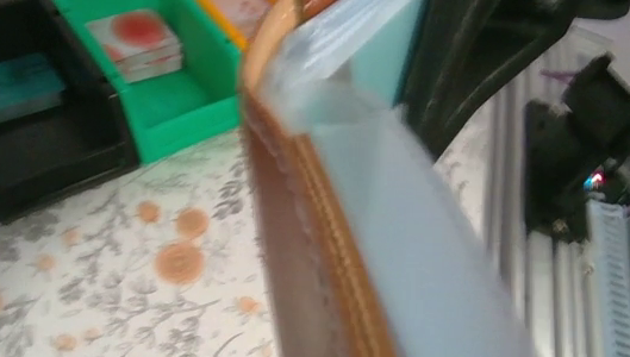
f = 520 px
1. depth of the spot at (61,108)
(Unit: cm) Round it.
48 cm.
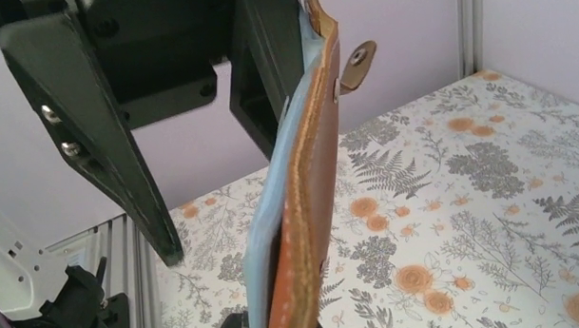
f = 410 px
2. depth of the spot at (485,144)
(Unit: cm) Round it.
65 cm.
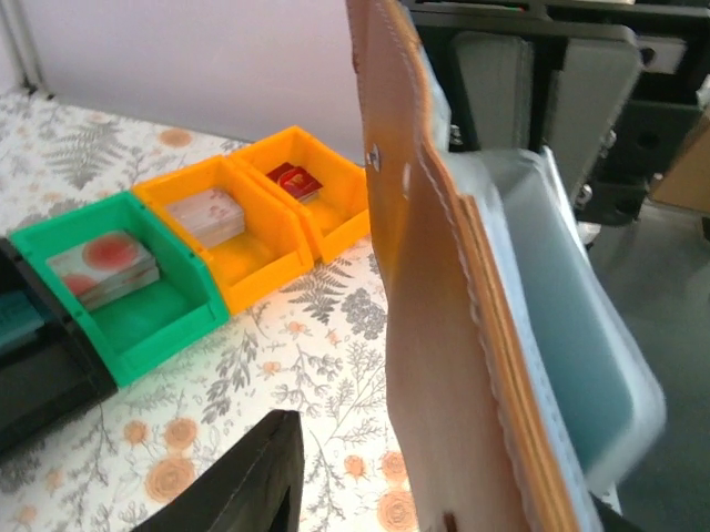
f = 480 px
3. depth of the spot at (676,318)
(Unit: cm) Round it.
65 cm.
